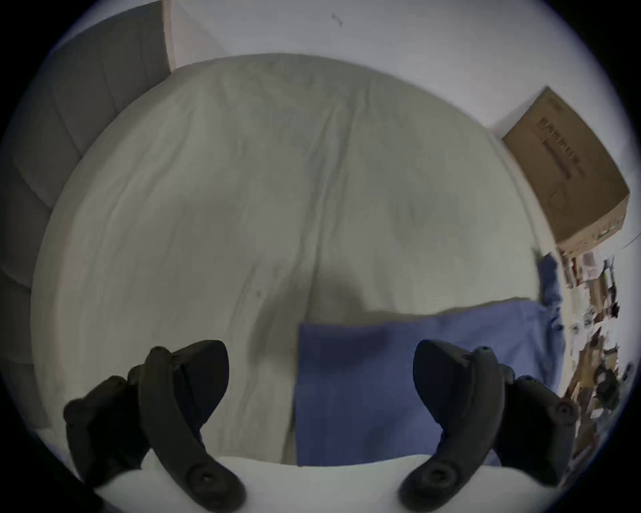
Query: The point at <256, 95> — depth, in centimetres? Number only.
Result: 21.5
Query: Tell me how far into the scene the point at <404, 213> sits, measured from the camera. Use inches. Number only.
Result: 6.5
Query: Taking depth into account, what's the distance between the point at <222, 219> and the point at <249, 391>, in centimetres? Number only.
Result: 12.8
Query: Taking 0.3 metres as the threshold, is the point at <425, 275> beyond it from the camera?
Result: No
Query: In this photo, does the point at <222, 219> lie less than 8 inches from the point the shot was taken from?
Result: Yes
